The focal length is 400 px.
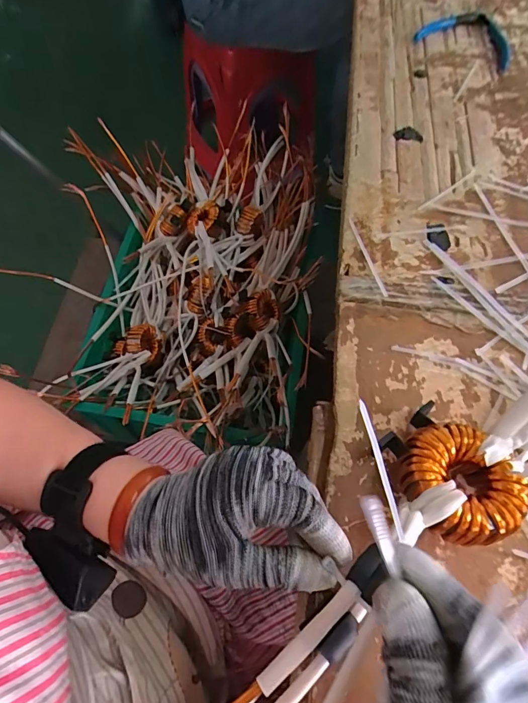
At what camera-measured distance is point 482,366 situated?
0.36 meters

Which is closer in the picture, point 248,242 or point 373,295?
point 373,295

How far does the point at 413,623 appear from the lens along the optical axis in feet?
0.52

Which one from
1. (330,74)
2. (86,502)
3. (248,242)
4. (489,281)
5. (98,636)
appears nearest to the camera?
(86,502)

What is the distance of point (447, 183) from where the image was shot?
0.45 m

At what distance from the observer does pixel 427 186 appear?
17.50 inches

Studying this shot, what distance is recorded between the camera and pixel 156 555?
0.771ft

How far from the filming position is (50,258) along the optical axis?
49.30 inches

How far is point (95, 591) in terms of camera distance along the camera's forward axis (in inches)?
10.27

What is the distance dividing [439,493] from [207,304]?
608 millimetres

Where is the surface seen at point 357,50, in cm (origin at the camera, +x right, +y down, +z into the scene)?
(12.4, -40.5, 55.3)

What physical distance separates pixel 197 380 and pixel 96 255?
25.42 inches

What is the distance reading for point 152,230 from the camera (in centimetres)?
85.8

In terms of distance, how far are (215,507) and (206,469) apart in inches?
1.14

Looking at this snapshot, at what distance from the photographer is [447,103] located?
517 millimetres

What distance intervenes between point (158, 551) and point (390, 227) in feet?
1.20

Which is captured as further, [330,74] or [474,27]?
[330,74]

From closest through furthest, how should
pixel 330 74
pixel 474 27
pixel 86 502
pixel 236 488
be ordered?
pixel 236 488 → pixel 86 502 → pixel 474 27 → pixel 330 74

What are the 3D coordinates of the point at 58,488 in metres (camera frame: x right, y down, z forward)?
(-0.141, 0.094, 0.261)

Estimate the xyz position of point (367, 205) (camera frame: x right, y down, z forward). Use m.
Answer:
(0.109, -0.154, 0.431)

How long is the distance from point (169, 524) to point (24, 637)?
84 millimetres

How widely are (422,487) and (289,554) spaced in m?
0.10

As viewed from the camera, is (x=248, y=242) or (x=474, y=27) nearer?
(x=474, y=27)
